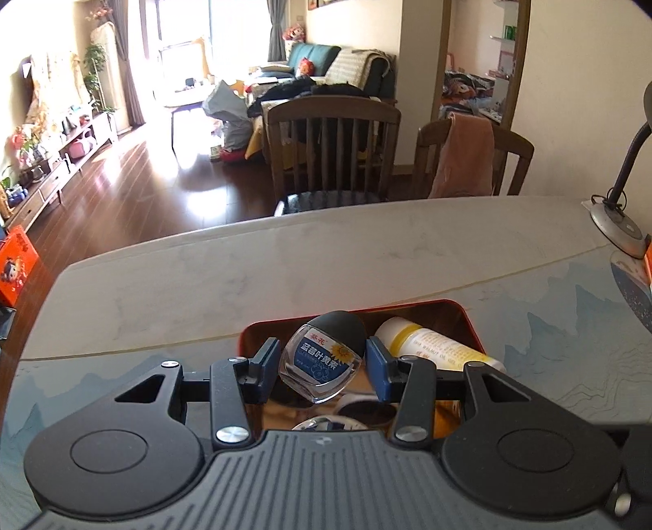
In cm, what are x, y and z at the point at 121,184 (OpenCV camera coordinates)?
(-179.5, -78.0, 222.4)

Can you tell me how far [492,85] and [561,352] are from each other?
11.771ft

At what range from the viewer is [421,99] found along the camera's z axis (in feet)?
5.564

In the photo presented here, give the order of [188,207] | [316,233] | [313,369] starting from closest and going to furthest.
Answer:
1. [313,369]
2. [316,233]
3. [188,207]

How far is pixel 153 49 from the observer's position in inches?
117.45

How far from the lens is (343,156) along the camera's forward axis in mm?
1038

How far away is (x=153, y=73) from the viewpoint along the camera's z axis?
3.245 m

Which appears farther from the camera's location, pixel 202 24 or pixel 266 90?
pixel 202 24

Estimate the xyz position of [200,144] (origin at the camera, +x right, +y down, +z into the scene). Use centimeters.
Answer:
(-122.4, -128.6, 271.9)

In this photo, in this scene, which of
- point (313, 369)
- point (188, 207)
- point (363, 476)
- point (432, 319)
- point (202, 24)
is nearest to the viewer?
point (363, 476)

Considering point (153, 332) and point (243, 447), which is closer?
point (243, 447)

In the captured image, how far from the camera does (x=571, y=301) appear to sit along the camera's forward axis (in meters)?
0.307

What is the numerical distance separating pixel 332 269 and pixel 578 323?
33.1 cm

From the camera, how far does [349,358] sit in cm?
14.6

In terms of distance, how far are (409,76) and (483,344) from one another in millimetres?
1874

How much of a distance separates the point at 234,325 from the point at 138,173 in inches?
110.21

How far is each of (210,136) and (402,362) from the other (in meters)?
2.627

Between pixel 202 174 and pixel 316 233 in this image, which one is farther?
pixel 202 174

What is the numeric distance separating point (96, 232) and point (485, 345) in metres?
2.316

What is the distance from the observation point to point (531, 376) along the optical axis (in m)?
0.242

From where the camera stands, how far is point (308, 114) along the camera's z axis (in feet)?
2.983

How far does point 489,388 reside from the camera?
0.274 ft

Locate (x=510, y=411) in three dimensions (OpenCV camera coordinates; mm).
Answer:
(46, 35, 59)
